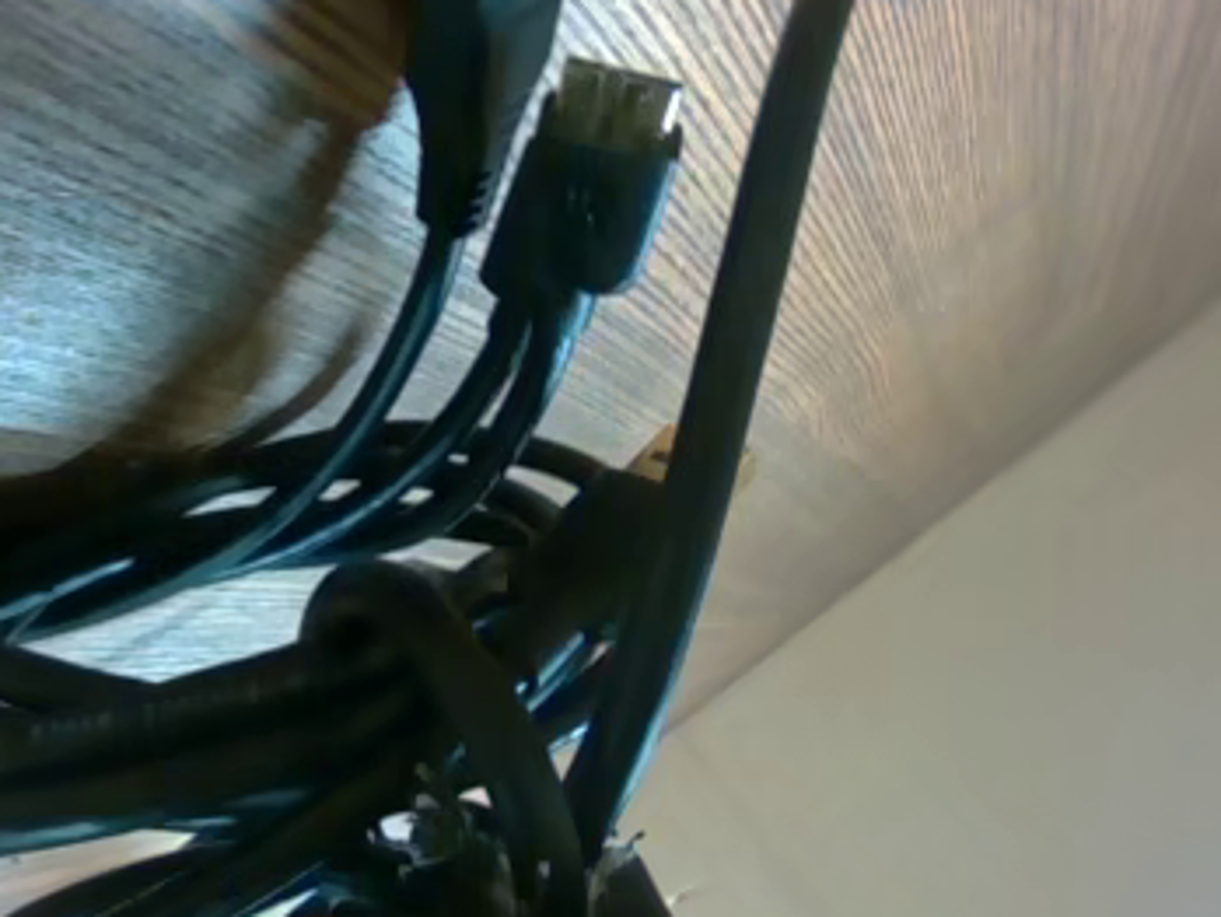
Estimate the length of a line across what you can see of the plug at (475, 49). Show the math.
Physical span ≈ 1.6 cm
Edge pixels: (411, 36), (544, 64)
Span in the image = √((544 − 411)² + (64 − 36)²) = 136 px
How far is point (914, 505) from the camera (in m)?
0.721
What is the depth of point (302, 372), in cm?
18.4
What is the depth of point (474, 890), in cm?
8.2
